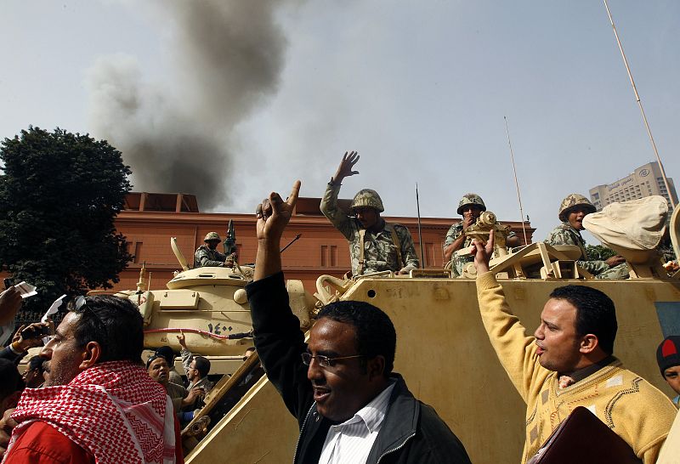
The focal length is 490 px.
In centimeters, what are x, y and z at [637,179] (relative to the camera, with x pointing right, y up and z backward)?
(1670, 294, -2750)

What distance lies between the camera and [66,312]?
1.96 m

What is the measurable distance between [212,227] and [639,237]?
27977mm

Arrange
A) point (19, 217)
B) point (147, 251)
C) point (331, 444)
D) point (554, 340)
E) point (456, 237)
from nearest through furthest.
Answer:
point (331, 444) < point (554, 340) < point (456, 237) < point (19, 217) < point (147, 251)

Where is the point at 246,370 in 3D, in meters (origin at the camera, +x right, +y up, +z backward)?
(-0.74, -1.08, -3.83)

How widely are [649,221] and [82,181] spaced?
23001mm

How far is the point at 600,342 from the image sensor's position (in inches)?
76.9

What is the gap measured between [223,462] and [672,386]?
2619 millimetres

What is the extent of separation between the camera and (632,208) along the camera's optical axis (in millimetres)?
3893

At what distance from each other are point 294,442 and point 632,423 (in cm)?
216

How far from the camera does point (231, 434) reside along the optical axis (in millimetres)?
3182

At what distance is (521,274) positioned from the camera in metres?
4.03

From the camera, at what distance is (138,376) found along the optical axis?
5.81ft

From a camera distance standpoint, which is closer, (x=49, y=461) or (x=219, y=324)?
(x=49, y=461)

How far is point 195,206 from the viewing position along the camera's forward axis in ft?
116

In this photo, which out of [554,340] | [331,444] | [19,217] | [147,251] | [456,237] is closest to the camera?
[331,444]

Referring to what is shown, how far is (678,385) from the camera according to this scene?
245 centimetres

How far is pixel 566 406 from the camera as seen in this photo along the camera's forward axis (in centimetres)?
191

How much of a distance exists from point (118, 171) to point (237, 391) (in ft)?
73.2

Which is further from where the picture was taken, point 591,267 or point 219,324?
point 219,324

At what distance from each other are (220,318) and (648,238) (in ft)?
21.9

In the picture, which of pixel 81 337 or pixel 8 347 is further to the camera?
pixel 8 347

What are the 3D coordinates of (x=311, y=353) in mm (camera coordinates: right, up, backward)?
(-100, -429, -1722)
